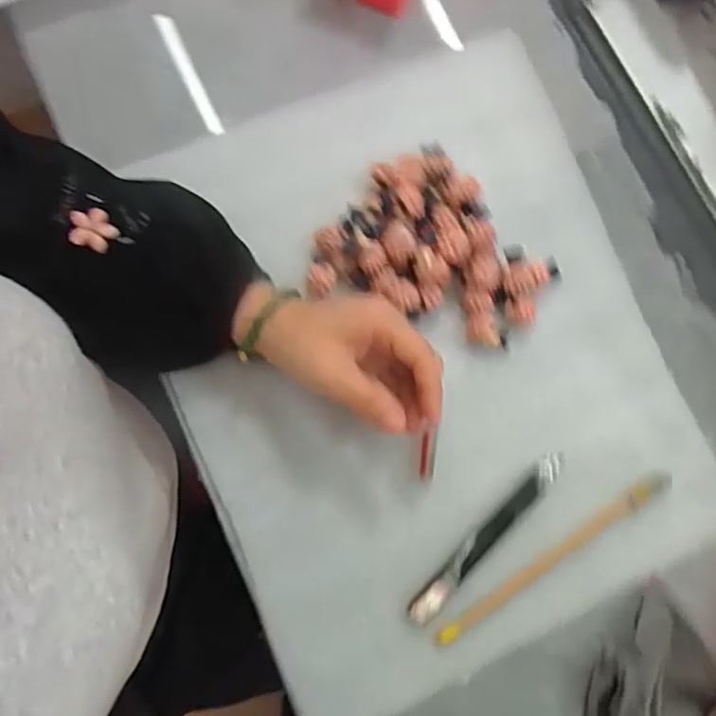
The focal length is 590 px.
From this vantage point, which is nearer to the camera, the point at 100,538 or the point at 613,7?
the point at 100,538

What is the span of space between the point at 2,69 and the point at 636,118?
0.508 metres

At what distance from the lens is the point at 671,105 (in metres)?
0.467

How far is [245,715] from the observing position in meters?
1.032

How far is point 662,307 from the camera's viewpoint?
1.454ft

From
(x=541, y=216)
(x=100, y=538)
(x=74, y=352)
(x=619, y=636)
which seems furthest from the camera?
(x=541, y=216)

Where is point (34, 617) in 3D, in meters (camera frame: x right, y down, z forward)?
(-0.136, 0.109, 0.250)

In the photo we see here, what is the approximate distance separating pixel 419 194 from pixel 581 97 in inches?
7.41

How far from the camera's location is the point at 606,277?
0.435m

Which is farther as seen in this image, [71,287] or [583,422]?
[583,422]

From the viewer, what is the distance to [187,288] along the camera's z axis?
36.2cm

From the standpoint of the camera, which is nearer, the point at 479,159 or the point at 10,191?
the point at 10,191

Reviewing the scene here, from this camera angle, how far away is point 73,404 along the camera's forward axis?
0.318 m

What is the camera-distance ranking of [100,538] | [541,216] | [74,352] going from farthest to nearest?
[541,216] > [74,352] > [100,538]

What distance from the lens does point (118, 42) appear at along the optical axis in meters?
0.468

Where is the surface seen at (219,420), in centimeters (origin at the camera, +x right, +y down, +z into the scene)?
(-9.2, 4.1, 39.3)

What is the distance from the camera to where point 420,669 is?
36.1cm

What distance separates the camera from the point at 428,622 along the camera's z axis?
368mm

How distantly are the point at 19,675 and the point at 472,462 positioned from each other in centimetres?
26.7

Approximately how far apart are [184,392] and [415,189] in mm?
207

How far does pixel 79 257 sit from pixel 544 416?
31.0 centimetres

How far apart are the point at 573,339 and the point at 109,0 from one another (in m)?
0.425

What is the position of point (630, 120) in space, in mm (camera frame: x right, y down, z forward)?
(219, -191, 478)
